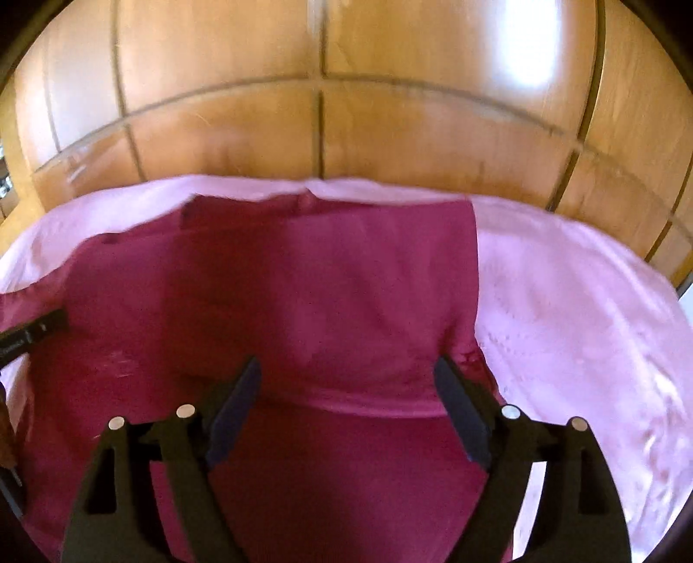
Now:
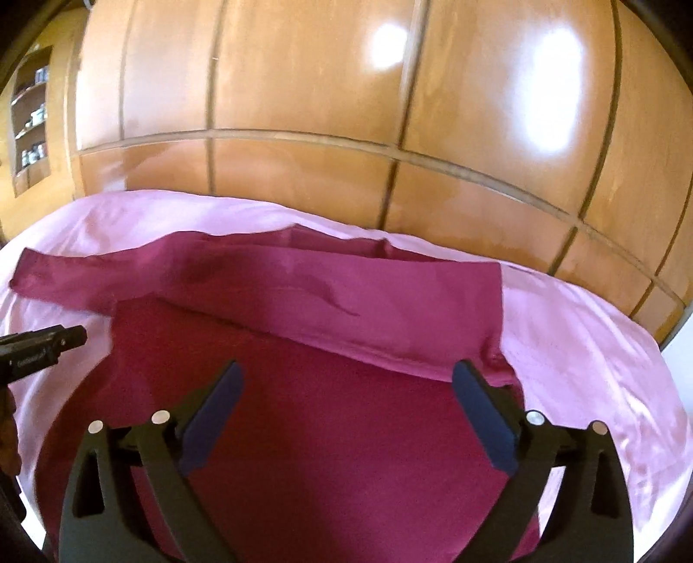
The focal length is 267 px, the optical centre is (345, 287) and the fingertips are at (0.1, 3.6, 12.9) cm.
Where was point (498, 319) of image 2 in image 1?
[472, 285]
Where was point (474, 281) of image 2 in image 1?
[427, 232]
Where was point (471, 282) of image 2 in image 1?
[424, 234]
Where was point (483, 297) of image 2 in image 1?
[444, 257]
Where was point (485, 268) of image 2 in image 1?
[449, 211]
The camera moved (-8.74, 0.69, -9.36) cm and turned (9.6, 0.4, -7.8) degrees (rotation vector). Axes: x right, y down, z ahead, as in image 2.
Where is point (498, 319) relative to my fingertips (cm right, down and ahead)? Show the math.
Same point in image 1: (472, 285)
Lens distortion: too large to triangulate
Depth ≈ 26.7 cm
Right of the camera ≈ 17.4 cm
Down from the camera ≈ 3.6 cm
From the fingertips = (right, down, depth) − fingertips = (17.4, 3.6, 26.7) − (0.1, 3.6, 12.9) = (17.3, 0.0, 13.8) cm
Between the fingers? no
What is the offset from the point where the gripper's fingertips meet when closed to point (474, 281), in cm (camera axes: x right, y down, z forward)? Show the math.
Same point in image 1: (427, 232)
Lens distortion: too large to triangulate
Depth ≈ 29.5 cm
Right of the camera ≈ 15.5 cm
Down from the camera ≈ -0.7 cm
From the fingertips = (right, down, depth) − fingertips = (15.5, -0.7, 29.5) − (0.1, 3.6, 12.9) = (15.4, -4.3, 16.6) cm
Between the fingers? no
